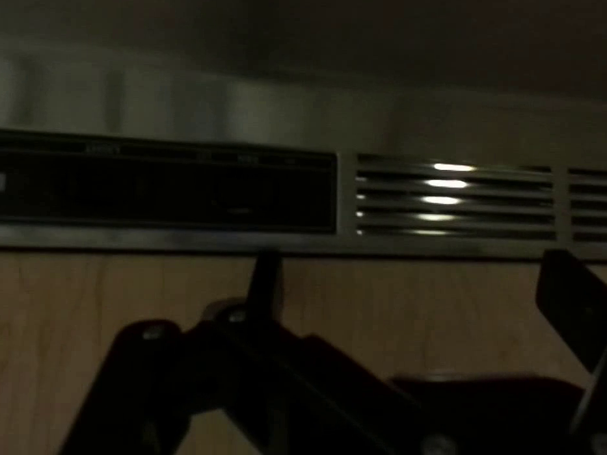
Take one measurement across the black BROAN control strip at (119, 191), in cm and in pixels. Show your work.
True size ≈ 2.8 cm
Edge pixels: (118, 225), (121, 139)
Apparent size = sqrt((121 - 118)^2 + (225 - 139)^2) = 86 px
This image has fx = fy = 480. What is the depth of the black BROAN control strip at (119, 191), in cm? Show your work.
Distance = focal length * true size / apparent size = 480 * 2.8 / 86 = 15.6 cm
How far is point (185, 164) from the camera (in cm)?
16.0
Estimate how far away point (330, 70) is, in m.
0.171
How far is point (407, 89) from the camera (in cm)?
17.9
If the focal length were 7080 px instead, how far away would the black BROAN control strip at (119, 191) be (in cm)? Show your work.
Distance = focal length * true size / apparent size = 7080 * 2.8 / 86 = 230.5 cm
